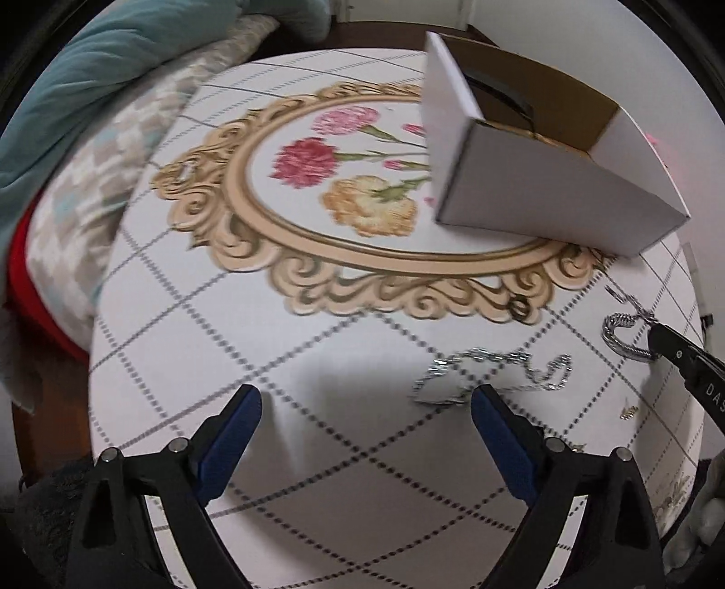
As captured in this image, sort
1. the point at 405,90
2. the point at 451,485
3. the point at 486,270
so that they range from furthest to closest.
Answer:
1. the point at 405,90
2. the point at 486,270
3. the point at 451,485

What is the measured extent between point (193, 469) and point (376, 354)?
90 millimetres

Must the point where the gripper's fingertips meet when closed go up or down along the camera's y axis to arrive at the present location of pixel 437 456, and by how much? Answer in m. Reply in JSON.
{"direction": "down", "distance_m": 0.034}

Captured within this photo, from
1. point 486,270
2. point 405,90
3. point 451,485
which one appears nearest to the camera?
point 451,485

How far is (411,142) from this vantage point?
164 millimetres

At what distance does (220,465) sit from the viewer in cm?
6.9

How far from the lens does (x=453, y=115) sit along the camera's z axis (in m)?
0.093

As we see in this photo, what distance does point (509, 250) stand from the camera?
14.1 cm

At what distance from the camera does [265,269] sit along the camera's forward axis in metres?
0.137

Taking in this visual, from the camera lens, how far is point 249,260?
13.9 cm

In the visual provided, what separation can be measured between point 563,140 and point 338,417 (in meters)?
0.282

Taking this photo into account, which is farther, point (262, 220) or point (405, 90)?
point (405, 90)

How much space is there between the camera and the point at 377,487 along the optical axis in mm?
108

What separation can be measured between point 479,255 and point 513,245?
0.083 feet

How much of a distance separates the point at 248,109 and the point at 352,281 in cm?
19.0

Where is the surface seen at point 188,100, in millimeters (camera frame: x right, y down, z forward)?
(-196, -230, 195)

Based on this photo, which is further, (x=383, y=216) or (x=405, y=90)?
(x=405, y=90)

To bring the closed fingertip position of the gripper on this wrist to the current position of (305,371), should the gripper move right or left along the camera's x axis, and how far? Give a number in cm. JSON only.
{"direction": "left", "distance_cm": 2.7}

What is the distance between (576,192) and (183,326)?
21.5cm

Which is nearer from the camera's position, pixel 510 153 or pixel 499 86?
pixel 510 153

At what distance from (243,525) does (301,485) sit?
0.045m

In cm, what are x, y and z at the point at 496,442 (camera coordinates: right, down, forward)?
(4.8, 4.9, 8.4)

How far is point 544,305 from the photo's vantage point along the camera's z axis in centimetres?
13.2

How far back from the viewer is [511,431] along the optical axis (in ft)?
0.246

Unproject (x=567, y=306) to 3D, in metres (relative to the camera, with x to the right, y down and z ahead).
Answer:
(0.118, 0.000, 0.131)

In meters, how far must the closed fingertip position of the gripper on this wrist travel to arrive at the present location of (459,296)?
0.062

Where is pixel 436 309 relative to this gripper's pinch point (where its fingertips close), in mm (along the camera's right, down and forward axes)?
(34, -34, 1)
